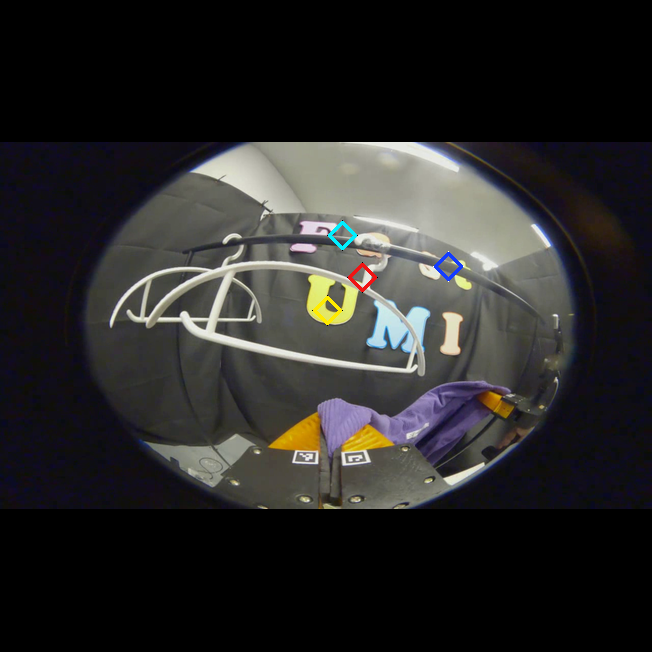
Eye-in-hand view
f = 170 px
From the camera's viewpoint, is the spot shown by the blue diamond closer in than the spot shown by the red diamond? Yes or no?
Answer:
yes
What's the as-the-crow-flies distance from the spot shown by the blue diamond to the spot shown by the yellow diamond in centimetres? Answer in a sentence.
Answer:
The spot shown by the blue diamond and the spot shown by the yellow diamond are 81.8 centimetres apart.
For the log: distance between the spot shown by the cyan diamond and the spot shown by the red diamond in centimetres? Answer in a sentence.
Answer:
A string stretched from the spot shown by the cyan diamond to the spot shown by the red diamond would measure 40.7 centimetres.
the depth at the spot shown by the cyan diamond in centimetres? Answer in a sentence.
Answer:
The spot shown by the cyan diamond is at a depth of 99.0 centimetres.
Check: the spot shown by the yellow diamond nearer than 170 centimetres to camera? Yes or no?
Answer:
yes
